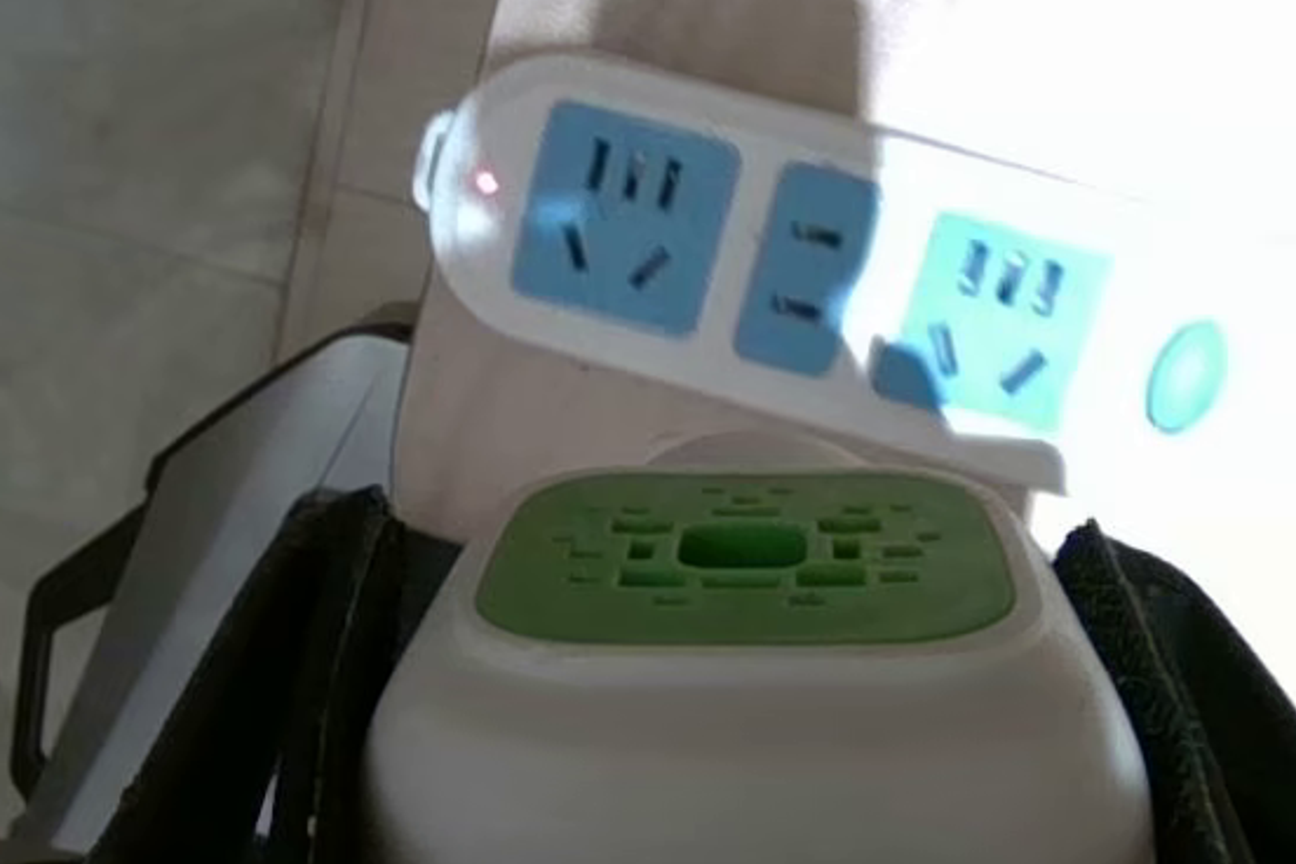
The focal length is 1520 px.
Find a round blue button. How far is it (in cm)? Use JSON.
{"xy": [1189, 365], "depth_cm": 26.9}
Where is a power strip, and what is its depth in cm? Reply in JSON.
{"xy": [719, 243], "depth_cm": 27.3}
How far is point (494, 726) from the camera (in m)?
0.084
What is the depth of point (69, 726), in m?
1.009
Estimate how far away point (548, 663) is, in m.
0.085
